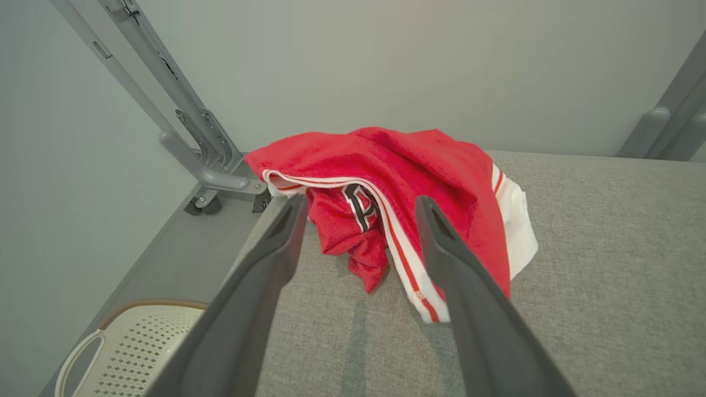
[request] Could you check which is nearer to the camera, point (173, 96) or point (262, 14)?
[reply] Pretty sure it's point (262, 14).
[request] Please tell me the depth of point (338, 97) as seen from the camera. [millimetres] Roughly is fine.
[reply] Estimated at 588 millimetres.
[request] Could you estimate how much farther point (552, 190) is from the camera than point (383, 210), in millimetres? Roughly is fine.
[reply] 50 millimetres more distance.
